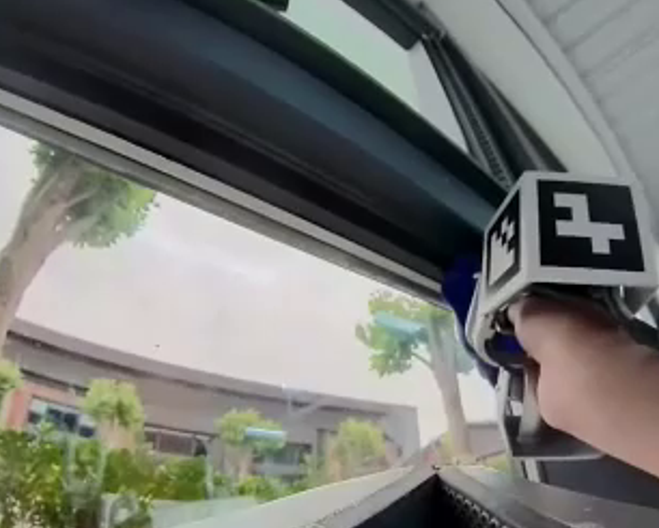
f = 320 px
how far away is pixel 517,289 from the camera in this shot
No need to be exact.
around 13 centimetres
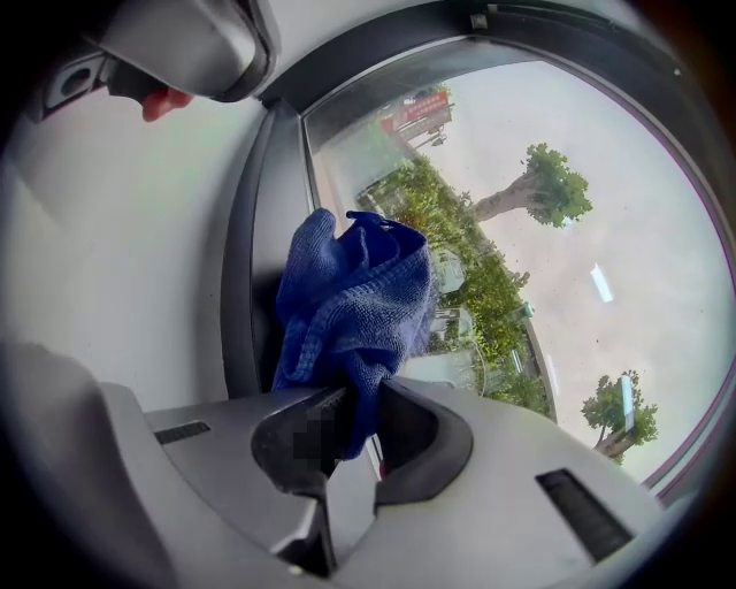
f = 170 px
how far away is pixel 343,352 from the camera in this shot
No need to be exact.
around 9 centimetres
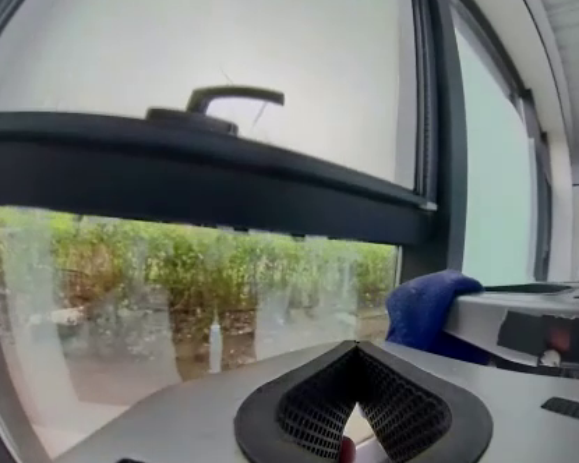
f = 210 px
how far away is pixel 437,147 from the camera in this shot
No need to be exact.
around 35 centimetres
